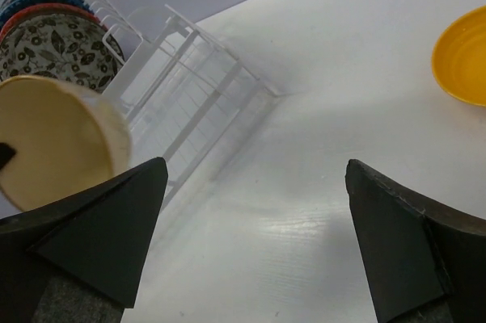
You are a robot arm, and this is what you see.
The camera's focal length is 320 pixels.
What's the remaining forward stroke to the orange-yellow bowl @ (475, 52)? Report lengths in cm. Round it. ~22cm
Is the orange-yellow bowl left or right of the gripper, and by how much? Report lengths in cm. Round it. 24cm right
